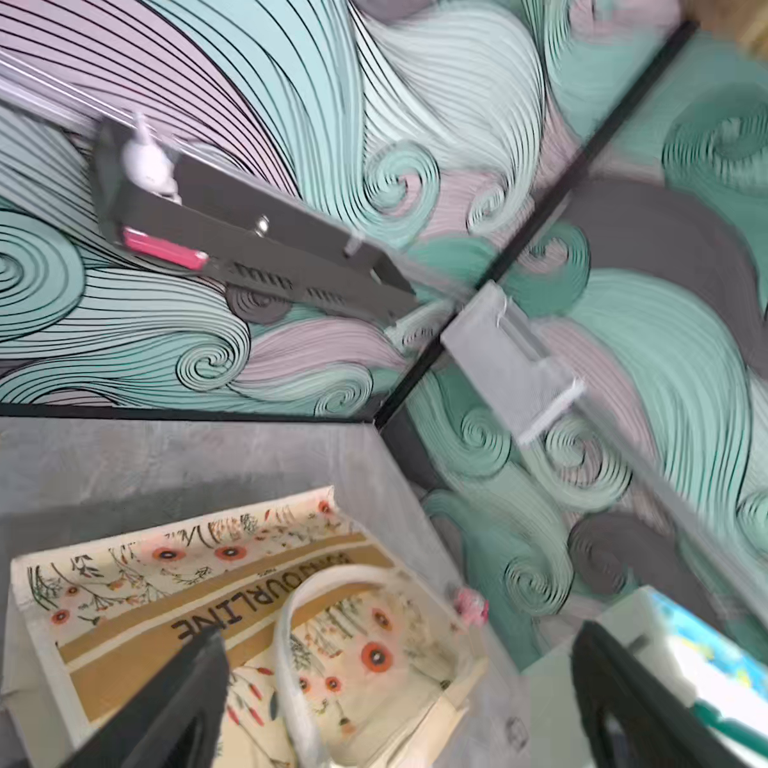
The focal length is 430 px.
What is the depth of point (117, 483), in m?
0.58
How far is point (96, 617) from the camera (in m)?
0.35
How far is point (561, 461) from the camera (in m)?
0.85
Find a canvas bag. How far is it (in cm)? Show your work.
Position in the image: (111, 601)
Edge pixels: (6, 627), (466, 627)
Apparent span = 466 − 6 = 460 px
True span ≈ 41.4 cm
Distance = focal length × true span / apparent span = 430 × 41.4 / 460 = 38.7 cm
